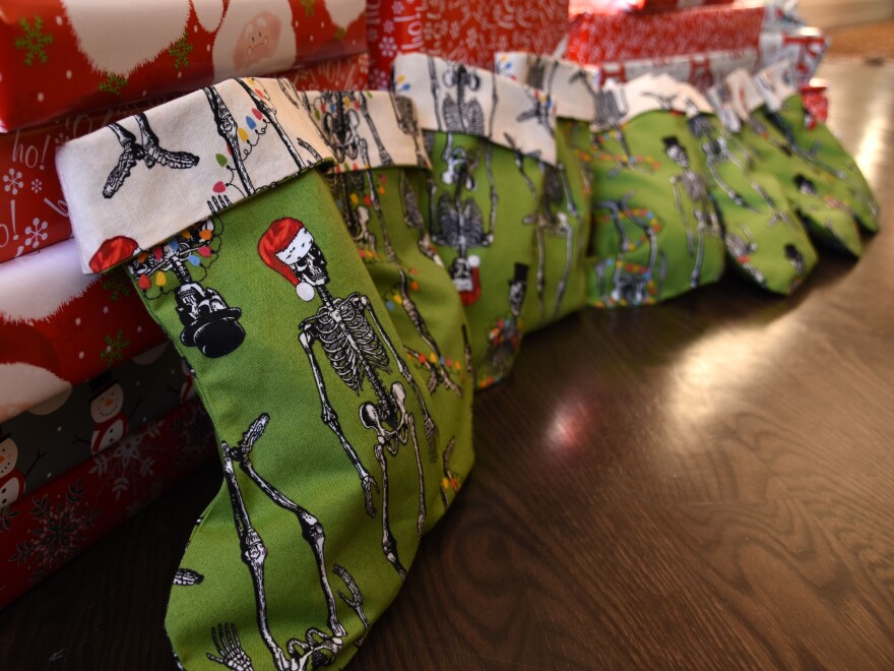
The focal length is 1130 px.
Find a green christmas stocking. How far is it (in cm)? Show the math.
Pixel: (402, 250)
Edges: (350, 92), (457, 488)
Size in pixels = √((457 − 350)² + (488 − 92)²) = 410 px
Actual size ≈ 36.0 cm
Depth = focal length × actual size / size in pixels = 1130 × 36.0 / 410 = 99.2 cm
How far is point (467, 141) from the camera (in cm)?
112.1
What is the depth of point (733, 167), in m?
1.458
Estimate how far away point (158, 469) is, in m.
0.946
